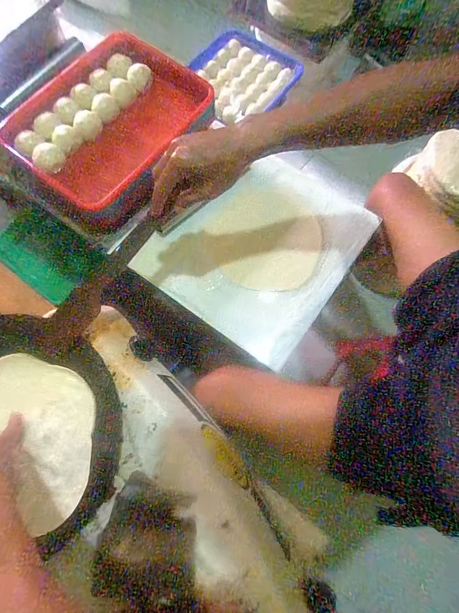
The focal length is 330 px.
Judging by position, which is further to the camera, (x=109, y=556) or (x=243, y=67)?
(x=243, y=67)

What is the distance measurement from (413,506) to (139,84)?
0.89 metres

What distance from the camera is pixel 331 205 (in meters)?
0.70

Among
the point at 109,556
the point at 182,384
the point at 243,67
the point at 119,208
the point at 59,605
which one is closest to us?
the point at 59,605

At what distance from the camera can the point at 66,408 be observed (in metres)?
0.46

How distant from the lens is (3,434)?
1.447 feet

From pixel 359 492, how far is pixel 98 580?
380 millimetres

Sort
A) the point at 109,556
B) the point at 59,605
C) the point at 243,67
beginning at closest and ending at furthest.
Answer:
the point at 59,605, the point at 109,556, the point at 243,67

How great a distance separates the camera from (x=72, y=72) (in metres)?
0.69

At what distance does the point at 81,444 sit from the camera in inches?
17.26

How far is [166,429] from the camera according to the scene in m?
0.50

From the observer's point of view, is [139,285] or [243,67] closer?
[139,285]

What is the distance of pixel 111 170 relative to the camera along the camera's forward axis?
69.7 cm

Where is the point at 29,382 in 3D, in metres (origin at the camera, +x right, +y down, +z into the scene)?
(-0.280, 0.106, 0.465)

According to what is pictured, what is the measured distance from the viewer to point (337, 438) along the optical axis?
0.56 meters

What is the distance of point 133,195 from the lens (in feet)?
2.04

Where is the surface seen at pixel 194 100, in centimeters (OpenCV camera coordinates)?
(-7.2, -42.4, 68.8)

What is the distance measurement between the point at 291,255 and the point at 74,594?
59.9 cm

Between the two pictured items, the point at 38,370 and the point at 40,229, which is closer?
the point at 38,370

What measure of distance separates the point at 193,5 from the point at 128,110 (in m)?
1.29

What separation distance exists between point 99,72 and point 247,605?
92.3 centimetres

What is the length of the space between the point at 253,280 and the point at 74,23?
1.50 meters

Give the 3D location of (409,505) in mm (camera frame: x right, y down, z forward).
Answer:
(270, 297, 492)
